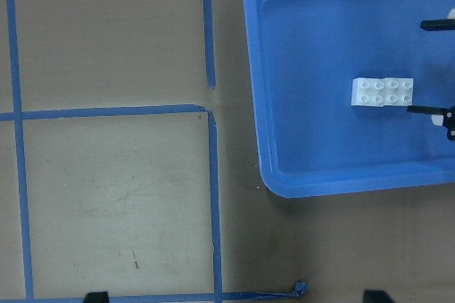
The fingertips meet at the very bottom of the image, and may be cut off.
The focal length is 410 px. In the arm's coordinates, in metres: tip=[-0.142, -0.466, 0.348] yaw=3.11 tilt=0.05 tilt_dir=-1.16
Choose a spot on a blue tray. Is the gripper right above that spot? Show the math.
Blue tray: pixel (331, 23)
Spot straight below the gripper: (222, 175)
Gap right in the picture ≈ 0.133 m
Gap up in the picture ≈ 0.186 m
Picture right, in the arm's axes = (cos(yaw), sin(yaw)) = (cos(3.11), sin(3.11)) = (-1.000, 0.032)
Picture up, in the arm's axes = (-sin(yaw), cos(yaw)) = (-0.032, -1.000)
Move = gap right * picture right + gap up * picture up = 0.133 * (-1.000, 0.032) + 0.186 * (-0.032, -1.000) = (-0.139, -0.182) m
New position = tip + move = (-0.142, -0.466) + (-0.139, -0.182) = (-0.281, -0.648) m
Distance to move = sqrt((-0.139)^2 + (-0.182)^2) = 0.229 m
Lined up (within 0.02 m)? 0.229 >= 0.02, so no
